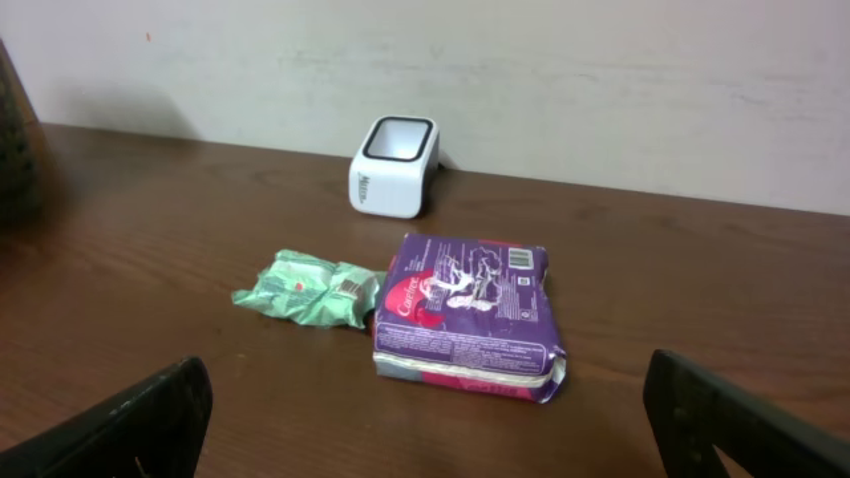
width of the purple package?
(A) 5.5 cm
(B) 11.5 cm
B
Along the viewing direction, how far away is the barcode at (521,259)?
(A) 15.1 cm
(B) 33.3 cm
B
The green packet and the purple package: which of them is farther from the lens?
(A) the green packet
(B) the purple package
A
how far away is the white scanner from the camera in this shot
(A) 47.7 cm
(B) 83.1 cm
A
